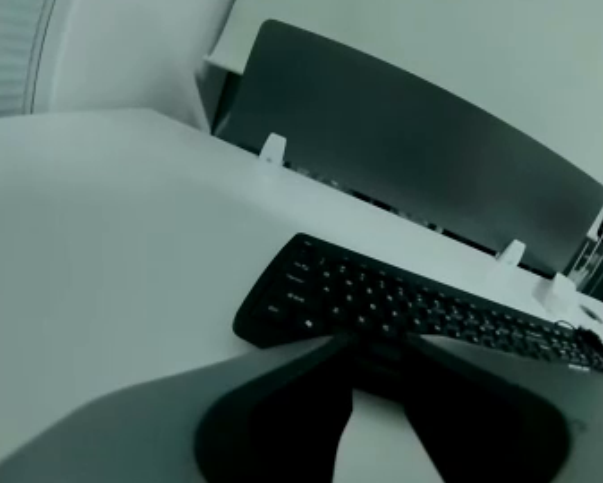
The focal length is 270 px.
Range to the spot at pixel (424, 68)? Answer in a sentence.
The distance between the camera and the spot at pixel (424, 68) comes out to 499 millimetres.
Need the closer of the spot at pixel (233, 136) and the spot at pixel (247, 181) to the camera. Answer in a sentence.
When the spot at pixel (233, 136) and the spot at pixel (247, 181) are compared by distance to the camera, the closer is the spot at pixel (247, 181).
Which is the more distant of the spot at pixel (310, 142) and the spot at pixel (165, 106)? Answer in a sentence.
Between the spot at pixel (310, 142) and the spot at pixel (165, 106), the one lying at greater depth is the spot at pixel (165, 106).
